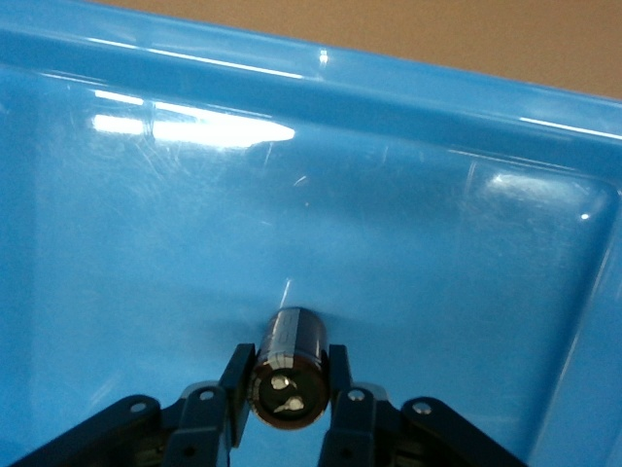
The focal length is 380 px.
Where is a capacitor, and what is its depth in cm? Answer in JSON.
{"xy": [288, 388], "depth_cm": 13.3}
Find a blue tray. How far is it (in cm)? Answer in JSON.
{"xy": [201, 177], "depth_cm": 16.4}
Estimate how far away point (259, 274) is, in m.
0.173
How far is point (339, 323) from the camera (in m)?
0.177
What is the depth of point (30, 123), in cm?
16.1
